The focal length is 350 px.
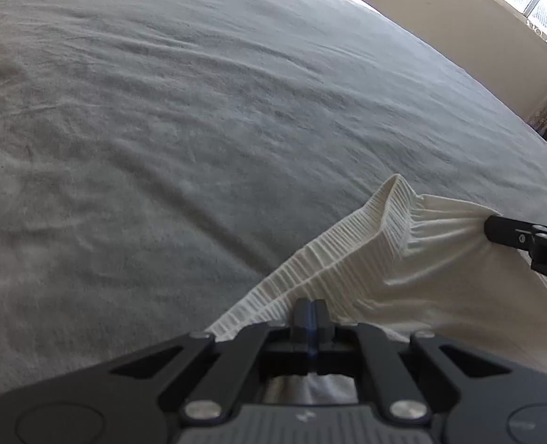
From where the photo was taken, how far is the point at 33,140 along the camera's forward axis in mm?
158

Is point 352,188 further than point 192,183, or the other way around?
point 352,188

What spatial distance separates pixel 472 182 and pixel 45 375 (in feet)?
1.375

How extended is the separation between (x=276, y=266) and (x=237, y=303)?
2.9 cm

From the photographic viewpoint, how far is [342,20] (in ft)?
2.313

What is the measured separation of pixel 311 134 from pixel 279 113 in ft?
0.103

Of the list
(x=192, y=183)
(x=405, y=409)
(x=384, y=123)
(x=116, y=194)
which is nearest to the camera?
(x=405, y=409)

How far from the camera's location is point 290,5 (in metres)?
0.595

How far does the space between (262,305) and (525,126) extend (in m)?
1.342

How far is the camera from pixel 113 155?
0.174 metres

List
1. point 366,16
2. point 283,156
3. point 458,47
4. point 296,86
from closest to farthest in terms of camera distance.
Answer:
point 283,156 → point 296,86 → point 366,16 → point 458,47

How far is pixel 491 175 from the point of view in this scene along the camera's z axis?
0.413 m

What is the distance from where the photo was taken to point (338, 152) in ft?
0.885

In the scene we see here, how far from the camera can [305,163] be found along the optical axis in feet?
0.781

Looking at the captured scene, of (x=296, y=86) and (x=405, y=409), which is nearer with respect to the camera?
(x=405, y=409)

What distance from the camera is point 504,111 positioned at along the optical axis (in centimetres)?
97.4

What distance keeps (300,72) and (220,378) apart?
338 mm

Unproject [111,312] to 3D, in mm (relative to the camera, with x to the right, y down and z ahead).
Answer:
(-62, 34, 121)

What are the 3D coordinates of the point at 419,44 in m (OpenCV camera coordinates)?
(0.497, -0.628, 1.042)

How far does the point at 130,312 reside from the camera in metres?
0.125

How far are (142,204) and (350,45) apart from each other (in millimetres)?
517

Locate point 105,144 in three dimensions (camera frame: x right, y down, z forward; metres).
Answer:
(-0.093, -0.042, 0.176)

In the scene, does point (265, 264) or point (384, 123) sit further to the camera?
point (384, 123)
